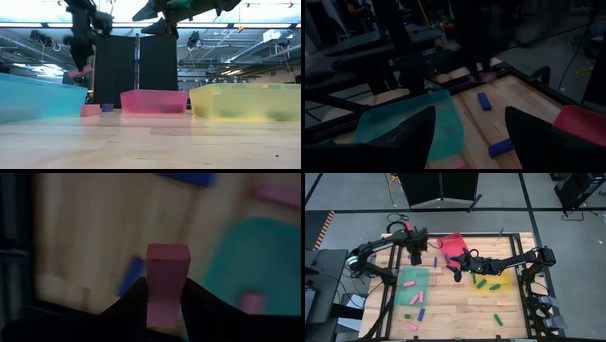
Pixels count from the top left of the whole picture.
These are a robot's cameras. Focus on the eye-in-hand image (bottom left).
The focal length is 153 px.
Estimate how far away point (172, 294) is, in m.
0.094
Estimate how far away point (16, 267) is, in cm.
25.0
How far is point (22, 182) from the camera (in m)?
0.218
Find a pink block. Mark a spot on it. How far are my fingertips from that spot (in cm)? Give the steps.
Where the fingertips would meet: at (165, 285), depth ≈ 11.0 cm
Pink block: at (165, 280), depth ≈ 8.6 cm
Forward = object depth − fingertip depth = 8.6 − 11.0 = -2.4 cm
Right of the fingertips ≈ -0.2 cm
Down from the fingertips ≈ -0.7 cm
Total distance = √(forward² + right² + down²) = √((-2.4)² + (-0.2)² + (-0.7)²) = 2.5 cm
